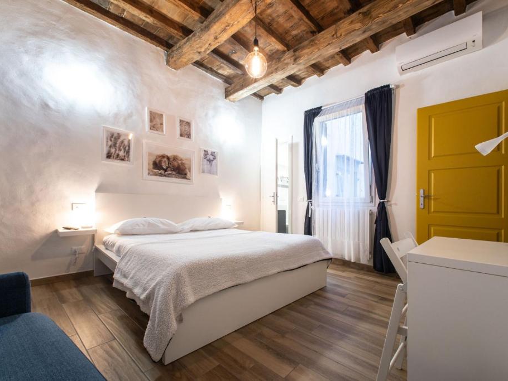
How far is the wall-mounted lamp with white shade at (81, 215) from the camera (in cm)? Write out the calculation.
Opposite edges: (82, 202), (82, 228)
True size ≈ 30.2 cm
Size in the image = 228 - 202 = 26 px
Focal length ≈ 240 px
Distance = focal length × true size / size in the image = 240 × 30.2 / 26 = 278.8 cm
